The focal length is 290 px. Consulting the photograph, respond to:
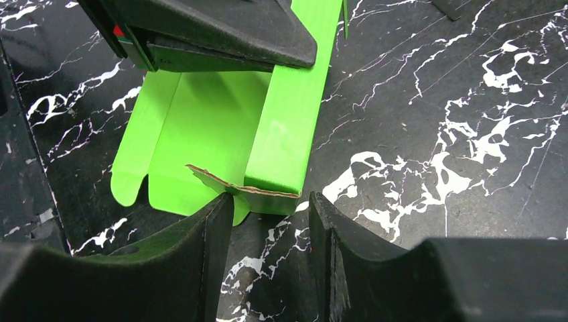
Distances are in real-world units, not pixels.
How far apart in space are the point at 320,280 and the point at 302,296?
7.5cm

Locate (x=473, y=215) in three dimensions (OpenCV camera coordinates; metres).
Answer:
(0.115, 0.031, 0.174)

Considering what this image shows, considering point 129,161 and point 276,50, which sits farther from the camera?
point 129,161

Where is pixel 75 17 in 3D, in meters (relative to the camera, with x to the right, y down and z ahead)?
(-0.202, -0.141, 0.278)

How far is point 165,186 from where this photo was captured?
0.654ft

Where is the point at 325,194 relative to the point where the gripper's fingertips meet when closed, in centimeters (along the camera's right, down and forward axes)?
(3.5, 0.2, 4.2)

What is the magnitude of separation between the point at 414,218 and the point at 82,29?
32.8cm

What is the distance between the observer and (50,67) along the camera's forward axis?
0.26 metres

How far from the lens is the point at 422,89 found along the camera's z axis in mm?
205

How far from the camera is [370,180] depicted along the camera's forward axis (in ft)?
0.62

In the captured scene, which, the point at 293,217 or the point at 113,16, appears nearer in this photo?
the point at 113,16

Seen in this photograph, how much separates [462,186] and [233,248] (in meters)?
0.15

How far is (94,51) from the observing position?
0.26 metres

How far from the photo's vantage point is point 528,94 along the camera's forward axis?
0.19 m

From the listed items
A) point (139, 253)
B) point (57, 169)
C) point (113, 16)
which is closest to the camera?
point (139, 253)

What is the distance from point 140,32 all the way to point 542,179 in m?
0.24

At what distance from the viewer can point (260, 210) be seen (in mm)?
182

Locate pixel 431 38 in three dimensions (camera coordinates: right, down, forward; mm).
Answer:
(111, -95, 218)

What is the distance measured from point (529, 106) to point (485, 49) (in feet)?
0.17

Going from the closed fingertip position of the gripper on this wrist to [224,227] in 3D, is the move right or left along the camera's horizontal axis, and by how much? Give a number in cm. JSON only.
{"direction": "left", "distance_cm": 1.8}

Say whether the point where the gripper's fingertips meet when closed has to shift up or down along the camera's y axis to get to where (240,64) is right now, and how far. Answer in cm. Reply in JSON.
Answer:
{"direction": "up", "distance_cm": 6.3}

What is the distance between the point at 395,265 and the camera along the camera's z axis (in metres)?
0.04

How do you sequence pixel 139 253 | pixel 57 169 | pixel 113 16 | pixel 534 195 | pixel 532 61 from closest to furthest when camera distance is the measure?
1. pixel 139 253
2. pixel 113 16
3. pixel 534 195
4. pixel 532 61
5. pixel 57 169

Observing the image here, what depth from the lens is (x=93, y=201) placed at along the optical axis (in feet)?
0.70

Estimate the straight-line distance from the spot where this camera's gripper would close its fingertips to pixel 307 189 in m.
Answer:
0.05

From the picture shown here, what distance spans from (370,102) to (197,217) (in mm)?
152

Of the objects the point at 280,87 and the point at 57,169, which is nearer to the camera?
the point at 280,87
